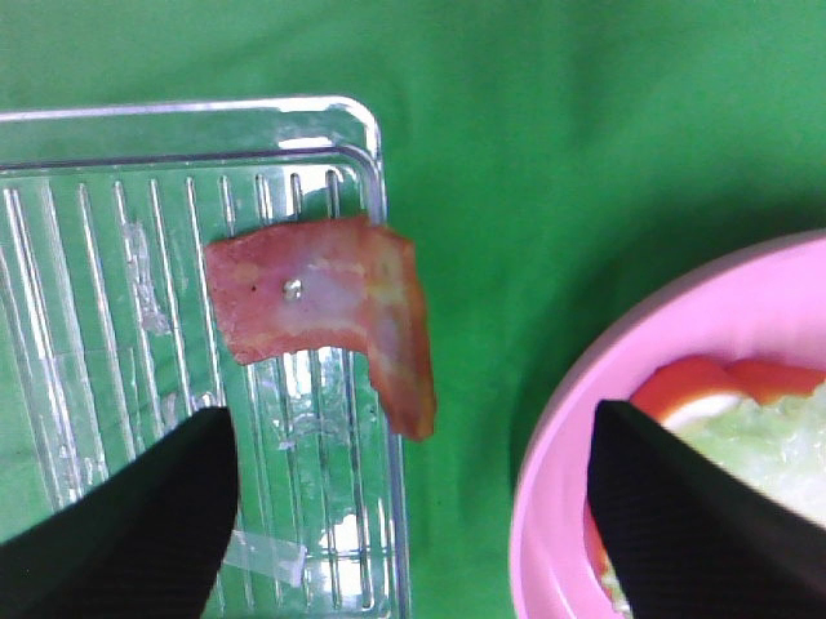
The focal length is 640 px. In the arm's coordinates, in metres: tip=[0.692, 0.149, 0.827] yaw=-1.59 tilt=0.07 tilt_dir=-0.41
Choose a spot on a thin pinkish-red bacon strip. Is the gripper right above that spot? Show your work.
Thin pinkish-red bacon strip: at (328, 283)
Going straight down, the gripper lands at: (407, 415)
Offset right in the picture ≈ -0.023 m
Offset up in the picture ≈ 0.005 m
Picture right, in the arm's axes = (cos(yaw), sin(yaw)) = (cos(-1.59), sin(-1.59)) = (-0.019, -1.000)
Picture up, in the arm's axes = (-sin(yaw), cos(yaw)) = (1.000, -0.019)
Move = offset right × picture right + offset up × picture up = -0.023 × (-0.019, -1.000) + 0.005 × (1.000, -0.019) = (0.005, 0.023) m
New position = tip + move = (0.692, 0.149) + (0.005, 0.023) = (0.697, 0.172) m
Length of the move = √(0.005² + 0.023²) = 0.024 m
Lined up (within 0.02 m)? 0.024 ≥ 0.02, so no
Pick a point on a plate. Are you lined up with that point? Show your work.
Plate: at (755, 302)
Going straight down, the gripper lands at: (407, 415)
Offset right in the picture ≈ 0.111 m
Offset up in the picture ≈ 0.003 m
Picture right, in the arm's axes = (cos(yaw), sin(yaw)) = (cos(-1.59), sin(-1.59)) = (-0.019, -1.000)
Picture up, in the arm's axes = (-sin(yaw), cos(yaw)) = (1.000, -0.019)
Move = offset right × picture right + offset up × picture up = 0.111 × (-0.019, -1.000) + 0.003 × (1.000, -0.019) = (0.001, -0.111) m
New position = tip + move = (0.692, 0.149) + (0.001, -0.111) = (0.693, 0.038) m
Length of the move = √(0.001² + (-0.111)²) = 0.111 m
Lined up (within 0.02 m)? 0.111 ≥ 0.02, so no
